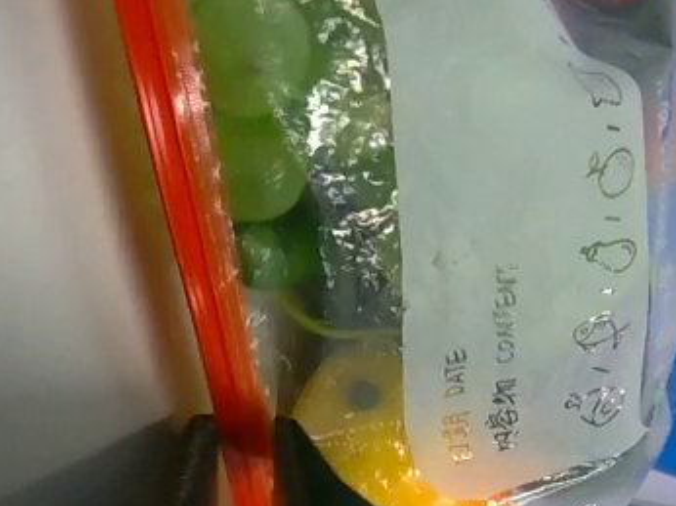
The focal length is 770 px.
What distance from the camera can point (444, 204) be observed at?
0.135 metres

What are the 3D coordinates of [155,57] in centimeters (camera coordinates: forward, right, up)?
(10.9, -2.6, 2.8)

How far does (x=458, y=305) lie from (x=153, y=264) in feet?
0.185

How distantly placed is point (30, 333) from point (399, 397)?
0.074 meters

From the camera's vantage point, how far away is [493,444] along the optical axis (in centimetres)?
16.2

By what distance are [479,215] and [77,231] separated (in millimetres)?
69

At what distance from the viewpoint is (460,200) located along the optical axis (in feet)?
0.447

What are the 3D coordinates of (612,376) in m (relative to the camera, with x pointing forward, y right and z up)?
(0.166, 0.057, -0.026)

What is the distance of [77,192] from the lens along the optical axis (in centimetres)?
11.3

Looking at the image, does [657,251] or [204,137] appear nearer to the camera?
[204,137]

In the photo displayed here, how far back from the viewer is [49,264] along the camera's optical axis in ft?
0.356

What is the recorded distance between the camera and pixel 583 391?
0.164 metres

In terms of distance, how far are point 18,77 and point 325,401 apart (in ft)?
0.271

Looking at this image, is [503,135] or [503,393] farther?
[503,393]

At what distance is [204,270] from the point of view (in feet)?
0.400

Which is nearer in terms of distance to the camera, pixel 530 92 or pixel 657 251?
pixel 530 92

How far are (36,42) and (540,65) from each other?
0.080 meters

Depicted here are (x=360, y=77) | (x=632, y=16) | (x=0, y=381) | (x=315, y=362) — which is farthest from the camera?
(x=632, y=16)

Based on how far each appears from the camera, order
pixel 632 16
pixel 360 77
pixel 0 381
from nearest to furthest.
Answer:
pixel 0 381
pixel 360 77
pixel 632 16

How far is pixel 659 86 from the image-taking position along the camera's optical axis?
0.524 feet

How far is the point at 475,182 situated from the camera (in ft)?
0.446

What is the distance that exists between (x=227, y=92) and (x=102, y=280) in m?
0.035

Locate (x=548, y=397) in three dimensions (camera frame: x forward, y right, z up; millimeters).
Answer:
(161, 43, -30)
